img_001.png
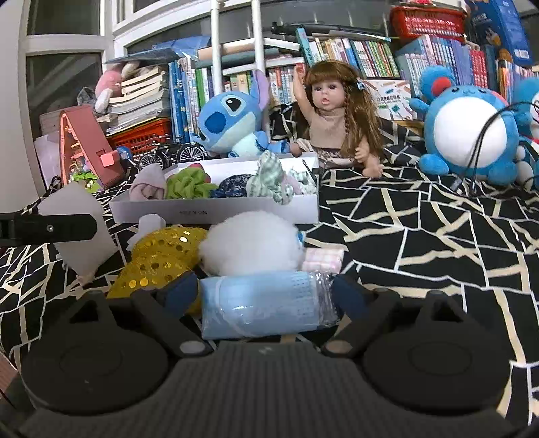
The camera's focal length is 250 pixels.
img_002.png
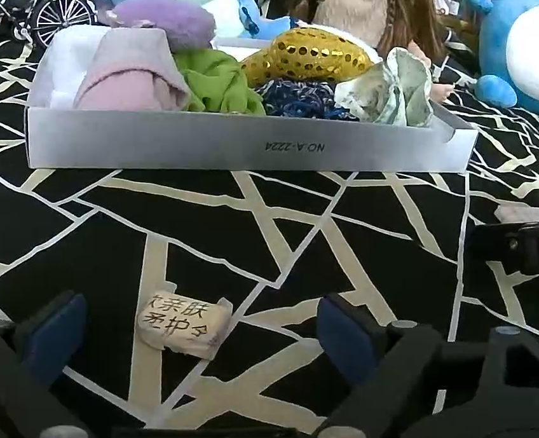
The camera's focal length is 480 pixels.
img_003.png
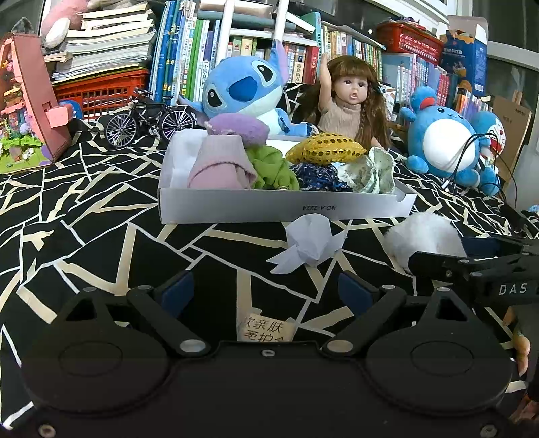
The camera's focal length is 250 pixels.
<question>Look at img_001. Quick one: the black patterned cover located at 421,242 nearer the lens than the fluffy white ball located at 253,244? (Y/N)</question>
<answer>N</answer>
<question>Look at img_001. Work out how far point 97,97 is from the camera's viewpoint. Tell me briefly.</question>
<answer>Roughly 58.9 cm.</answer>
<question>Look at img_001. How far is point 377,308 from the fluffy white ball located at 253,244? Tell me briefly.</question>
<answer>Roughly 11.7 cm.</answer>
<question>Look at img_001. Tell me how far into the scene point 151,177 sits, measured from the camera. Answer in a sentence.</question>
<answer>The depth is 32.9 cm.</answer>
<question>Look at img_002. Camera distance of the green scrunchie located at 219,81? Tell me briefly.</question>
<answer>Maybe 28.4 cm.</answer>
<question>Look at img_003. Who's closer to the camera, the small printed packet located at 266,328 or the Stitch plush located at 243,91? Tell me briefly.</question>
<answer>The small printed packet, by the look of it.</answer>
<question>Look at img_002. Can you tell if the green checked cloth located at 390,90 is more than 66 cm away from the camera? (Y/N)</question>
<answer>N</answer>
